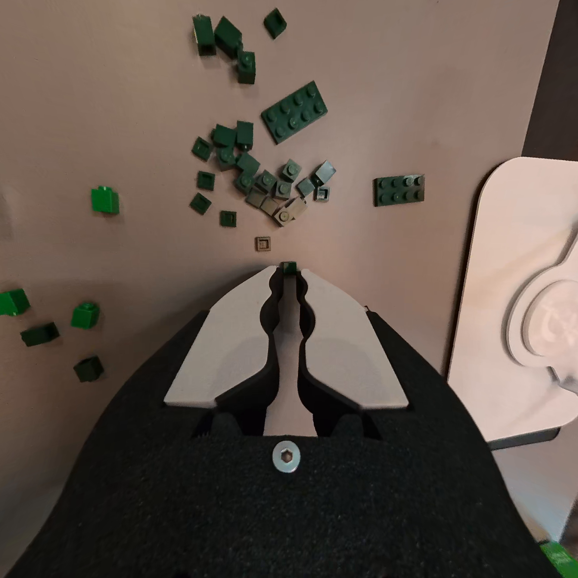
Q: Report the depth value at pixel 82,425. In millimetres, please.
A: About 140 mm from the camera.
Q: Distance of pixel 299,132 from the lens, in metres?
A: About 0.130 m.
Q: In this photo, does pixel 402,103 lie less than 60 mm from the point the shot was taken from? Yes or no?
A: No
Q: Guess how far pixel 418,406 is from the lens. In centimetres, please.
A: Approximately 6.3 cm.
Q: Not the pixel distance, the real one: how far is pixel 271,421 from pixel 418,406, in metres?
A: They're about 0.129 m apart.
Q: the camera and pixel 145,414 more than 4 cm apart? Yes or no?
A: Yes
